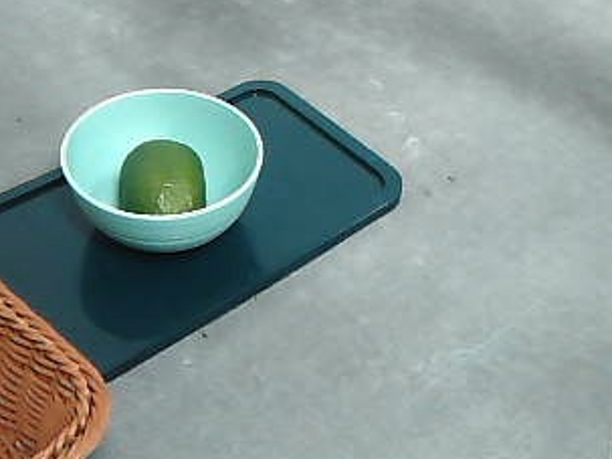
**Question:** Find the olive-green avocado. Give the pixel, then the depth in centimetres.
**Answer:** (x=160, y=176), 55.2cm

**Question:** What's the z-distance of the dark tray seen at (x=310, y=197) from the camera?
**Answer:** 60.9cm

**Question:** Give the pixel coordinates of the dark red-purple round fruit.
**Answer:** dark red-purple round fruit not visible

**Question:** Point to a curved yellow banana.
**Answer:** not in this picture

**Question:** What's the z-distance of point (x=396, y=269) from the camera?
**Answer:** 57.2cm

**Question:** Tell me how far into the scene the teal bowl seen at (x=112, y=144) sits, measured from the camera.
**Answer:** 57.6cm

